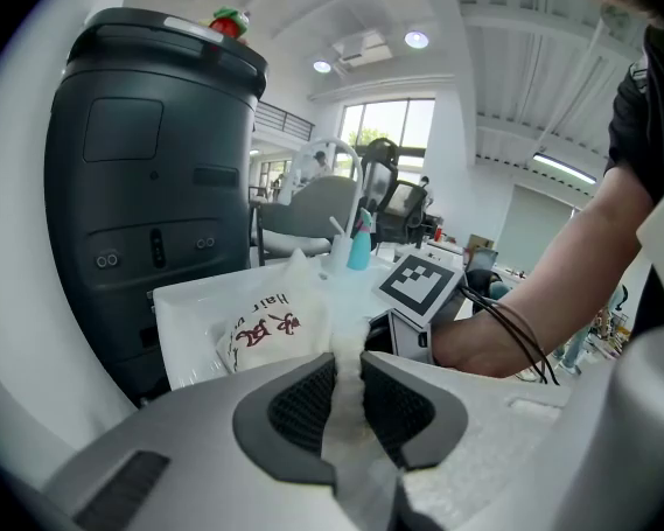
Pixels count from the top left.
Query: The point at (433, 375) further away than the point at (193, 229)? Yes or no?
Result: no
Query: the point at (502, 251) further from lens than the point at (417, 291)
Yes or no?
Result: yes
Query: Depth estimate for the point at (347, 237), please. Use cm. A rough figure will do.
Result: 51
